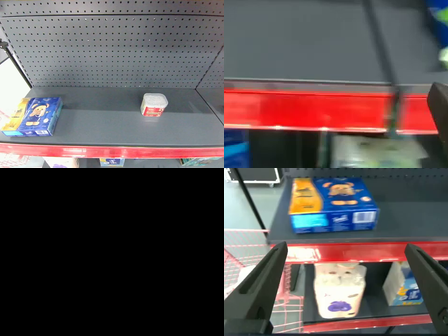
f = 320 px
measured depth of the spot at pixel x=425, y=33 = 346 mm
the spot at pixel x=378, y=40 distance to camera = 329 mm
the spot at pixel x=252, y=38 z-depth = 301 mm
